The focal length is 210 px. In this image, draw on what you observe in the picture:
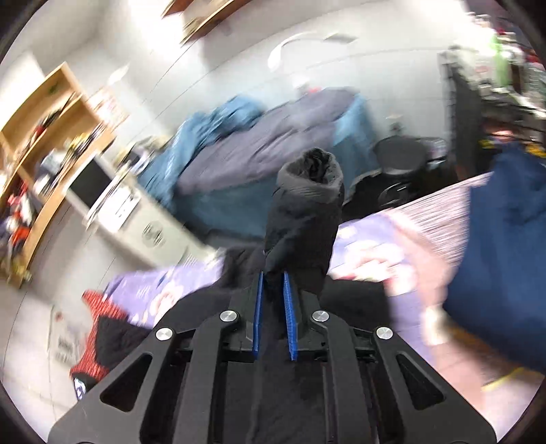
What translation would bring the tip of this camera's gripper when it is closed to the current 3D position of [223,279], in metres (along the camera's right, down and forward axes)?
(-0.121, 0.100, 0.356)

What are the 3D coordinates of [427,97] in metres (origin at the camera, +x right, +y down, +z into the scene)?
(0.850, -0.692, 0.760)

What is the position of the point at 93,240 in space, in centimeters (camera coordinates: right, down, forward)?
(-127.4, 12.3, 107.6)

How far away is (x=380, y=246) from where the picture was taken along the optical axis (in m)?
0.39

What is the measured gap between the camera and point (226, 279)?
1.600 ft

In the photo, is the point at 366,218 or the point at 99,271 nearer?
the point at 366,218

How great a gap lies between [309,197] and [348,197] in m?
0.85

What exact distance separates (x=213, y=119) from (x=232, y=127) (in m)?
0.25

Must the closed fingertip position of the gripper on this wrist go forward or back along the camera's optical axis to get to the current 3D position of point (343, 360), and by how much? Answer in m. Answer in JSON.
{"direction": "back", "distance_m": 0.076}

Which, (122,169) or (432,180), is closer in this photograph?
(432,180)

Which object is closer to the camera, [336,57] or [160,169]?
[336,57]

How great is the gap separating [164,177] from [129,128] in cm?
127.5

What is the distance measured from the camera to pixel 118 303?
782 mm

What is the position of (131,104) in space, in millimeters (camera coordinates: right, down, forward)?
(-1726, -1446, 1810)

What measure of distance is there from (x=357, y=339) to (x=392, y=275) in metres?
0.33

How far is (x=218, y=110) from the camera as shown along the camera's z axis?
4.704ft

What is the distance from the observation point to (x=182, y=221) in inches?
64.09

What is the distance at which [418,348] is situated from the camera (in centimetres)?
23.2

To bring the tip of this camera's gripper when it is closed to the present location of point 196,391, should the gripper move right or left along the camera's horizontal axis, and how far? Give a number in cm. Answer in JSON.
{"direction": "left", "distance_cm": 2.2}

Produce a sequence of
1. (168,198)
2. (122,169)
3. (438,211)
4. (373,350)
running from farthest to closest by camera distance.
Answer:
1. (168,198)
2. (122,169)
3. (438,211)
4. (373,350)

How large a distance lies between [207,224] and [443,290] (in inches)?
61.01

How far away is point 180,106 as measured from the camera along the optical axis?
1.74 metres

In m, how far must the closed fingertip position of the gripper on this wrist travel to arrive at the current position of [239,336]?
0.06

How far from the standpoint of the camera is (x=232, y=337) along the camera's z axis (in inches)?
2.73

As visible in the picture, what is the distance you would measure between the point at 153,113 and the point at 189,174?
1539 millimetres

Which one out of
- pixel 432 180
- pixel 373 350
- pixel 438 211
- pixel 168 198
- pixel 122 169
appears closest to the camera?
pixel 373 350

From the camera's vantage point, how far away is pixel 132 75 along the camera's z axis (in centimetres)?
151.8
